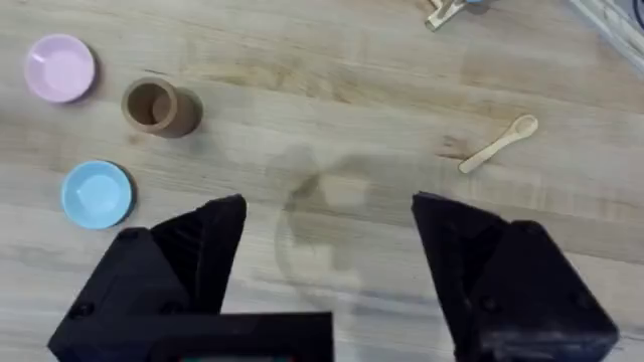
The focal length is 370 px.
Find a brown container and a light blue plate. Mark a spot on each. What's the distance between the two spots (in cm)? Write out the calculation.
Brown container: at (156, 105), depth ~ 42.2 cm
Light blue plate: at (97, 194), depth ~ 42.9 cm
Offset across the image ~ 12.6 cm
Depth offset = 42.9 - 42.2 = 0.7 cm
Total distance = sqrt(offset across the image**2 + depth offset**2) = sqrt(12.6**2 + 0.7**2) = 12.6 cm
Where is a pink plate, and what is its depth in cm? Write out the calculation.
Location: (60, 68)
Edges: (24, 68), (98, 68)
Size in the image = 98 - 24 = 74 px
Real size ~ 8.4 cm
Distance = focal length * real size / size in the image = 370 * 8.4 / 74 = 42.0 cm
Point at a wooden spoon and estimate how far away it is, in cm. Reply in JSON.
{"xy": [500, 143], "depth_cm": 44.3}
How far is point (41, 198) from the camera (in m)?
0.432
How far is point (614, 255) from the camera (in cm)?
44.8
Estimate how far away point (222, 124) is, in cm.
43.8
